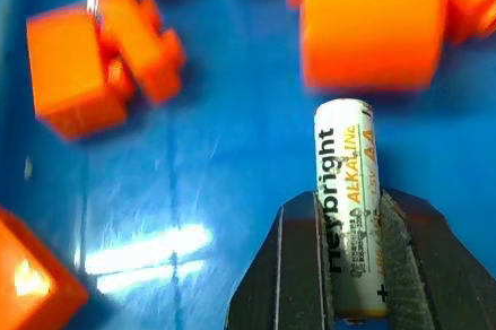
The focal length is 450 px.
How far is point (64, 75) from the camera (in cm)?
11.6
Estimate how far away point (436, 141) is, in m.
0.117
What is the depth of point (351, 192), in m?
0.097
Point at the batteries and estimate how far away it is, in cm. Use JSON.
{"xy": [345, 142], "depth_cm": 10.0}
